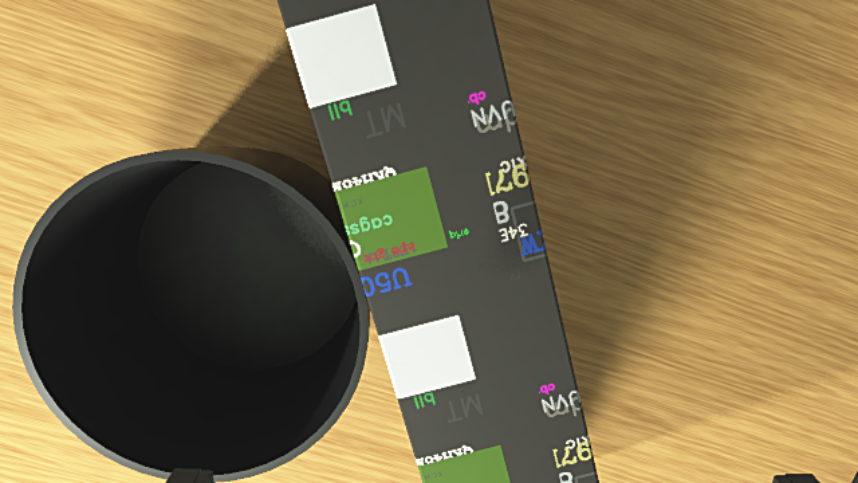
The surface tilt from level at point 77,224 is 87°.
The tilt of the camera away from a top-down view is 13°.
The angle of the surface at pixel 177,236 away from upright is 90°.
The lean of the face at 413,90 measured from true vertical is 90°.
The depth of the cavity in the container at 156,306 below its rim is 7.1 cm.
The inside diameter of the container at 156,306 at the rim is 10.1 cm.
